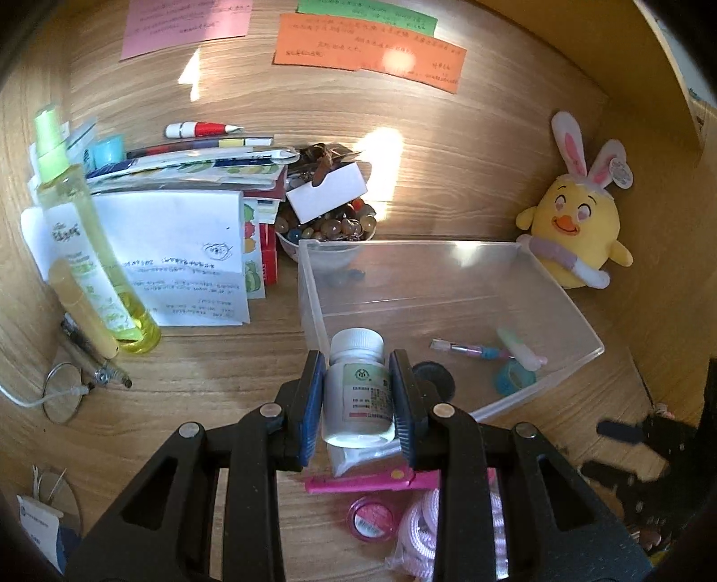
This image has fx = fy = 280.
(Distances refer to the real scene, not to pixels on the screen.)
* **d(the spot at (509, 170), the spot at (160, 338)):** 19 inches.
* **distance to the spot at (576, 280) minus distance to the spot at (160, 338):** 4 inches.
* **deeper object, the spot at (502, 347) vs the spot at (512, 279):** The spot at (512, 279).
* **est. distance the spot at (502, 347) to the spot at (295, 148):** 12 inches.
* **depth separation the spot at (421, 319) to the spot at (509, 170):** 3 inches.
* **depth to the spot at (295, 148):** 11 inches.
